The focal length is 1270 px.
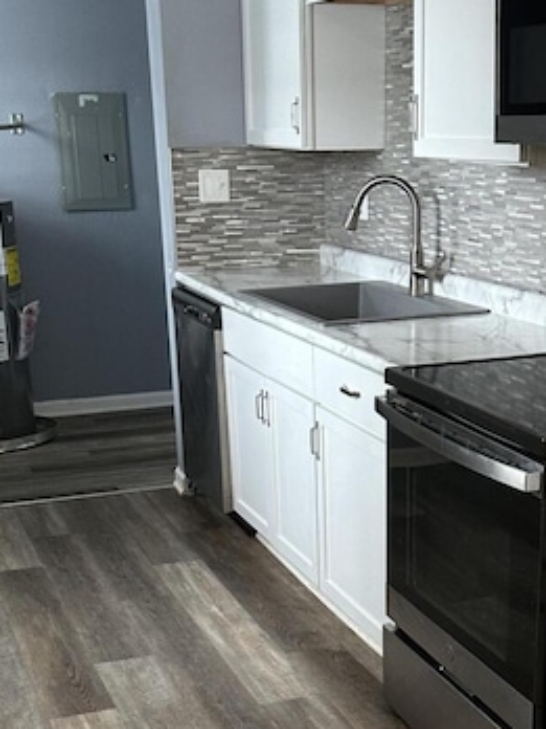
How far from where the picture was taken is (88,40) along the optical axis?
6.64m

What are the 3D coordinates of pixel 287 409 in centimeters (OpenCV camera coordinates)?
(5, 14, 399)

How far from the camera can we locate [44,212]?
21.9 ft

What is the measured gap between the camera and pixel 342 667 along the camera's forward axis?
135 inches

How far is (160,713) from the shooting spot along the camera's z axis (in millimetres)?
3192

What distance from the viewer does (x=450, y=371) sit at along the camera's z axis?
2923 mm

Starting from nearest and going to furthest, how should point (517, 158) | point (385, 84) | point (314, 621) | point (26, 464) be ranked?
point (517, 158)
point (314, 621)
point (385, 84)
point (26, 464)

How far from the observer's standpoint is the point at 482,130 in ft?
10.6

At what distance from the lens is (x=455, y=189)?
13.6ft

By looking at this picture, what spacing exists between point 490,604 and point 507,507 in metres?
0.25

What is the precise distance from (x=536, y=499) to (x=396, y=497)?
721mm

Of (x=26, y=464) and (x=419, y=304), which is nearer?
(x=419, y=304)

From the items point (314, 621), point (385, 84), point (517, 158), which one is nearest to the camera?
point (517, 158)

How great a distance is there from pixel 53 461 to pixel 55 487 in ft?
1.52

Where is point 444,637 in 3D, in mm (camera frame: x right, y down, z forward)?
(385, 612, 2797)

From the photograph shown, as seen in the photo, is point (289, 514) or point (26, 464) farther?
point (26, 464)

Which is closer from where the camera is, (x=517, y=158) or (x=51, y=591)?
(x=517, y=158)

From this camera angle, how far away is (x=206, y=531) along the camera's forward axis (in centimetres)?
468

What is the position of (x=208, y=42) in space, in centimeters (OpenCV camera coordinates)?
(-24, -120, 509)

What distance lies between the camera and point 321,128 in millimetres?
4573

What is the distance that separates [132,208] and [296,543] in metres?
3.20

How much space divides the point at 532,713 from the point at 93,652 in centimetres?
156

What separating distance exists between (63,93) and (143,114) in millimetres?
403
